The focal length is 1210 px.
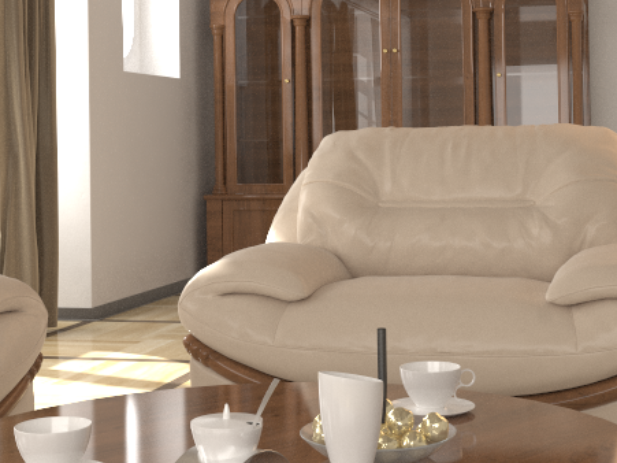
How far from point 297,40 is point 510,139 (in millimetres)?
3650

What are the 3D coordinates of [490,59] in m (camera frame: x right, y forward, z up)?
(1.05, 6.92, 0.99)

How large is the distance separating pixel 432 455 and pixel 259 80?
5606mm

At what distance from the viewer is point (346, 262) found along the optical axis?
361 cm

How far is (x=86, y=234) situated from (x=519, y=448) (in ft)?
14.6

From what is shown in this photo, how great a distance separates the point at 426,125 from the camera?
22.9 feet

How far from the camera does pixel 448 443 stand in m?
1.87

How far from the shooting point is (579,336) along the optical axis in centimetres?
292

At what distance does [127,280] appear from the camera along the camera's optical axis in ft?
21.2

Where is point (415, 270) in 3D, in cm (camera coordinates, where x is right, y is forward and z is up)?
(31, 356, -11)

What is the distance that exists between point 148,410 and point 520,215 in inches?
65.2

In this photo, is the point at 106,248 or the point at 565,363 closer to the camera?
the point at 565,363

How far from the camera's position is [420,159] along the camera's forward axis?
3.66 m

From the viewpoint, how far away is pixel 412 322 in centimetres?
304

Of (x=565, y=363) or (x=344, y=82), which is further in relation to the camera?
(x=344, y=82)

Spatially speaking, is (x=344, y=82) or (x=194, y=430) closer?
(x=194, y=430)

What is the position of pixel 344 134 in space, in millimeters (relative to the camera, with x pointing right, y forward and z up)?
(114, 3863, 309)

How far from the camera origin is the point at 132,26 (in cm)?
703

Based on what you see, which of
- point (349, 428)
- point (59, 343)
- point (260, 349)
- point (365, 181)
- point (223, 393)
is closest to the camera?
point (349, 428)

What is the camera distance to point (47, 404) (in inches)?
162

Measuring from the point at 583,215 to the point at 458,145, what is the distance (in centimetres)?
45

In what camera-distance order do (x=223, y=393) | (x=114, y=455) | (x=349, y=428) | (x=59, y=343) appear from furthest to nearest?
(x=59, y=343)
(x=223, y=393)
(x=114, y=455)
(x=349, y=428)

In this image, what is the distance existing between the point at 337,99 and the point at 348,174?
138 inches
